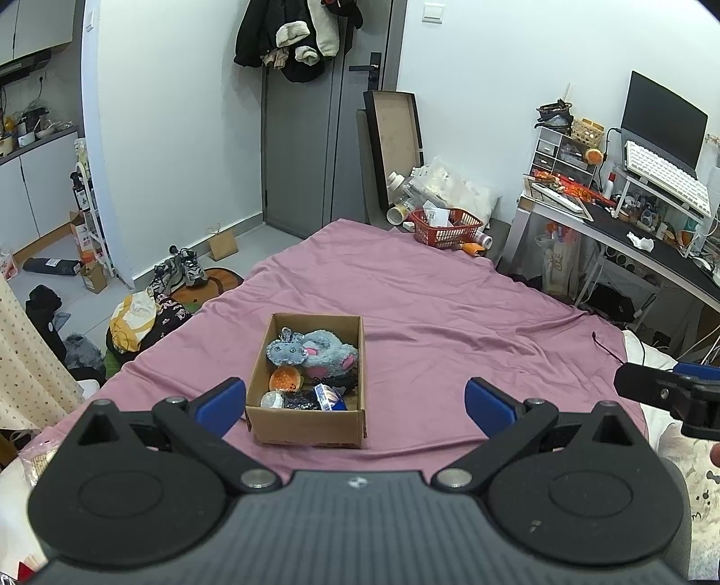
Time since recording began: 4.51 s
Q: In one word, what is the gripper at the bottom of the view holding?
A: Nothing
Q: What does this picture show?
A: A robot's grippers are poised over a bed with a cardboard box of assorted items on it, in a room with a cluttered desk and a grey door behind.
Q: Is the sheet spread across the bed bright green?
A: No, it's dusty pink.
Q: From the camera, how far is the point at [284, 380] in cm?
A: 49.7 centimetres
Q: ok so the open cardboard box at [310, 423] and the pink bedsheet at [450, 324], which one is further away from the camera in this shot
A: The pink bedsheet
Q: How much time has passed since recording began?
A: 4.51 seconds have passed since recording began.
